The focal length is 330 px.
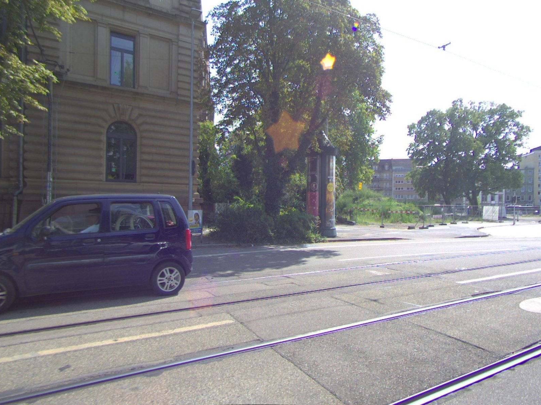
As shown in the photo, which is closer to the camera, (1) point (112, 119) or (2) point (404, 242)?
(2) point (404, 242)

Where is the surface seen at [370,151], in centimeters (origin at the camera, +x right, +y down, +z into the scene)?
(1074, -529, 3655)

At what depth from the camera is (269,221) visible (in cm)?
1438

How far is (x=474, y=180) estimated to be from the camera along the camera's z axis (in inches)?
2722

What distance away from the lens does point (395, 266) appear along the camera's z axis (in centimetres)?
795

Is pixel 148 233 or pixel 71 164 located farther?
pixel 71 164

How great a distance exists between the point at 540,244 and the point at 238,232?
11.6 metres

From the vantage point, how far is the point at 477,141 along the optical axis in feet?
182

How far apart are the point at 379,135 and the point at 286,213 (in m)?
24.7

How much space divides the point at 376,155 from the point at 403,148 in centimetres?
3324

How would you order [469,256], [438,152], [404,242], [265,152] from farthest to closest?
[438,152]
[265,152]
[404,242]
[469,256]

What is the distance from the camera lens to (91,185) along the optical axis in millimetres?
16148

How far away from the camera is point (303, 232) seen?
15.0 meters

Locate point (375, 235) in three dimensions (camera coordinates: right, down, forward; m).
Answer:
(5.30, 1.62, 17.15)

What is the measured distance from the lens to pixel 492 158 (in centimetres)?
5947

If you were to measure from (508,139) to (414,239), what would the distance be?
62.0 metres

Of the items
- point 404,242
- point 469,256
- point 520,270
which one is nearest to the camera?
point 520,270

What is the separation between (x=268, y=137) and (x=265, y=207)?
3022 millimetres

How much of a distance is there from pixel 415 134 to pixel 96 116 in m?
59.1

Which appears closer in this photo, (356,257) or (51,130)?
(356,257)

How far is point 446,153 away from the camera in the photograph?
188 feet

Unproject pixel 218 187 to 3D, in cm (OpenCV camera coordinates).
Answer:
(-379, -104, 2378)

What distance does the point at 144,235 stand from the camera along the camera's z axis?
5.28 metres
